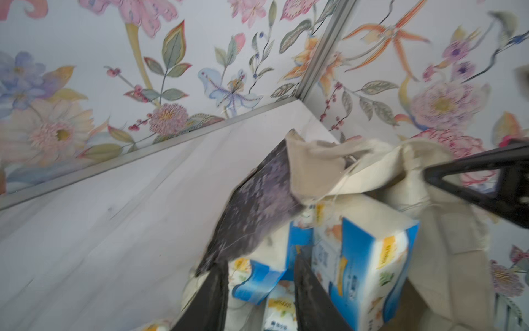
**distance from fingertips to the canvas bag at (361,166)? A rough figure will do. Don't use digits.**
Fifteen centimetres

